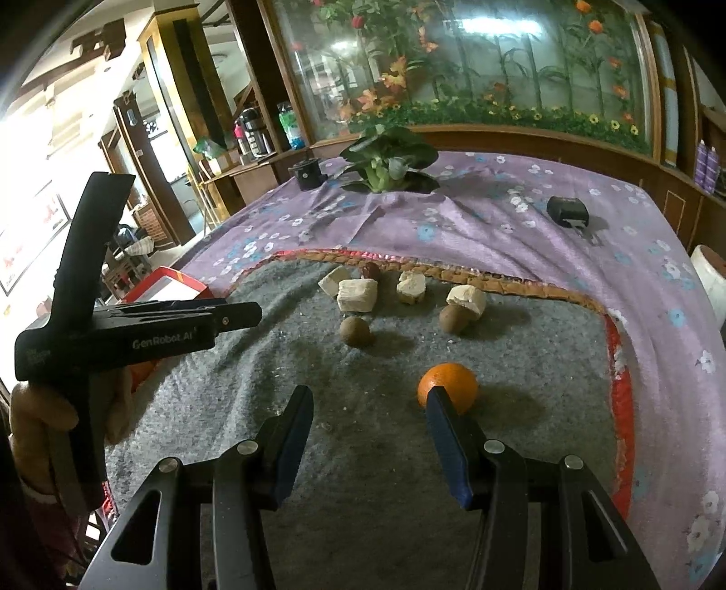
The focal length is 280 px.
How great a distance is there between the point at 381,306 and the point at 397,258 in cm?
6.4

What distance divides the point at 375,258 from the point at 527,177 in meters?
0.357

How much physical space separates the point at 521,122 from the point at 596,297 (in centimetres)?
114.4

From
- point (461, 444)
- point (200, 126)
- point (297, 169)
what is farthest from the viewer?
point (200, 126)

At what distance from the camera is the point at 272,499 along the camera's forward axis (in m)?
0.060

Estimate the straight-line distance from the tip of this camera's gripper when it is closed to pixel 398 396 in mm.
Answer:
50

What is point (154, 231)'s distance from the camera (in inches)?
123.89

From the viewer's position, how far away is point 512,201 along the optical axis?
1.082 feet

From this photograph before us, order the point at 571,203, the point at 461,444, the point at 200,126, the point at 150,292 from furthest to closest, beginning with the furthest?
the point at 200,126 → the point at 150,292 → the point at 571,203 → the point at 461,444

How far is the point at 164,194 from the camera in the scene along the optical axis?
271.0cm

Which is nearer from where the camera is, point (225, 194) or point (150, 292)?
point (150, 292)

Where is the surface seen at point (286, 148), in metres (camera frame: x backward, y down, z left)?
(-1.427, -1.068, 0.493)

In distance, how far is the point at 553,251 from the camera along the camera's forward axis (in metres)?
0.239

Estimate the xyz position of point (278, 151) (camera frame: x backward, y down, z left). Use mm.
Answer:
(-1438, -1061, 546)

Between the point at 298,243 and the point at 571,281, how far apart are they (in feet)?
1.090

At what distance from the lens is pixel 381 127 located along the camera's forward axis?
0.366m

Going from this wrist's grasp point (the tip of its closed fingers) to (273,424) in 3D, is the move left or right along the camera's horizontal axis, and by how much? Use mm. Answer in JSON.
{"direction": "left", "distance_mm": 34}

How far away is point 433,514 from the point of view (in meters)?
0.117

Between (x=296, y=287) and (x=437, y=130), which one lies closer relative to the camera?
(x=296, y=287)

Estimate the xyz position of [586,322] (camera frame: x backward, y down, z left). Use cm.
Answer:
(-15.9, 0.0, -16.2)

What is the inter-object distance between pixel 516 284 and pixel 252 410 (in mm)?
229

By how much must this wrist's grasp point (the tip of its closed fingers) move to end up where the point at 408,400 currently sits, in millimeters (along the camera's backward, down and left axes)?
(-41, 13, -25)

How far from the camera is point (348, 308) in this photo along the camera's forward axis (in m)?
0.228

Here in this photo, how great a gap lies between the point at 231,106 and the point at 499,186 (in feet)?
7.691

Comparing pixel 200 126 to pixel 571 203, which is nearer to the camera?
pixel 571 203

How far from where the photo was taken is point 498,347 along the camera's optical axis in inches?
7.02

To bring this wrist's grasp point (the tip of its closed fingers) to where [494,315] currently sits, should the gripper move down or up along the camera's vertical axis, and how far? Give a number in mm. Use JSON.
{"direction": "up", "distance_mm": 42}
